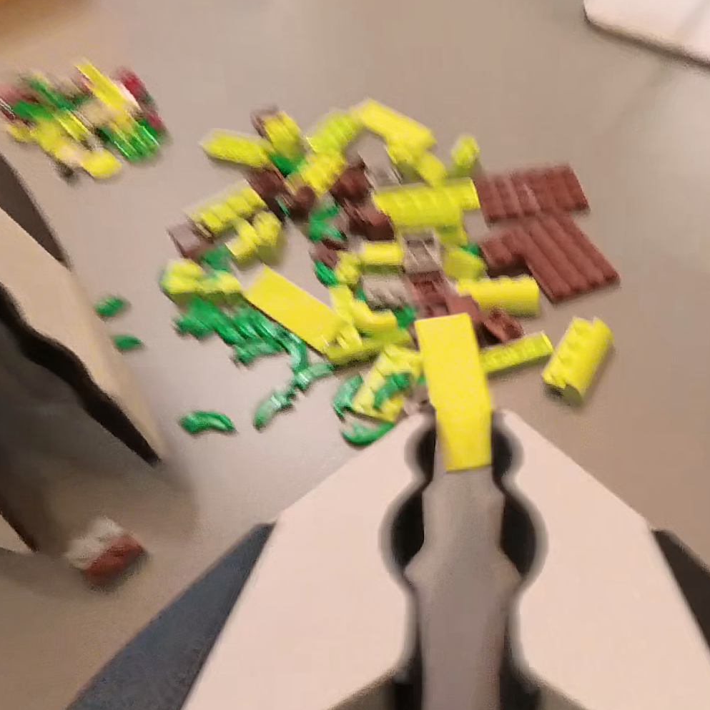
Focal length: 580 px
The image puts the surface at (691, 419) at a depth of 183 mm.
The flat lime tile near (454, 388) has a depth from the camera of 157 mm.
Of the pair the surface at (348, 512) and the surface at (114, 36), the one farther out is the surface at (114, 36).
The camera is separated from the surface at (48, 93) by 393 mm.
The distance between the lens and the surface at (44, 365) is 201 mm.
